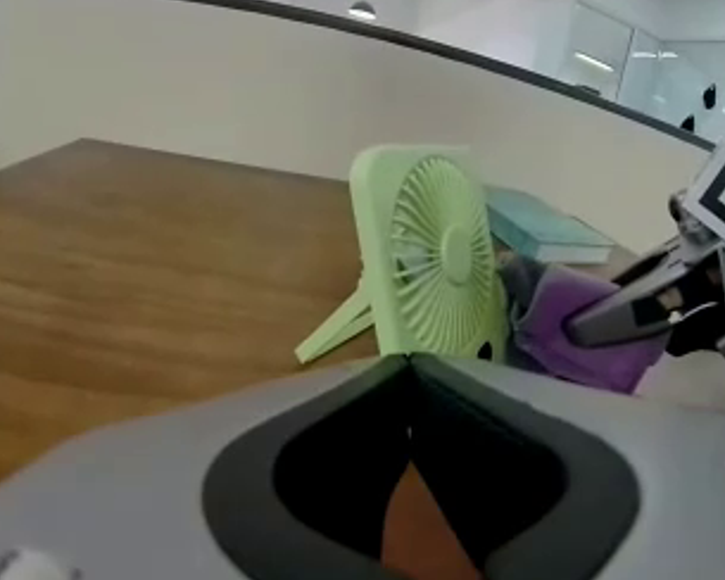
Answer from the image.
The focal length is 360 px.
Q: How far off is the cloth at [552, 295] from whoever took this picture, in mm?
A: 243 millimetres
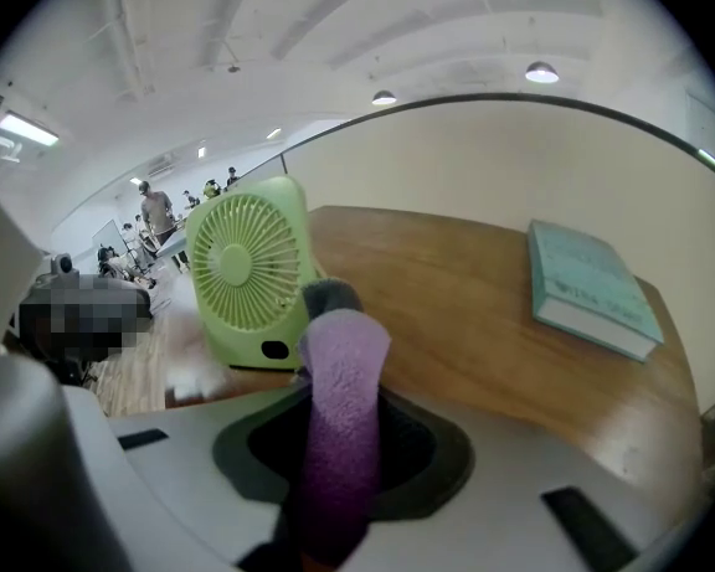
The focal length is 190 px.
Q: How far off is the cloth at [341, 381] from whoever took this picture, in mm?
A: 81 millimetres
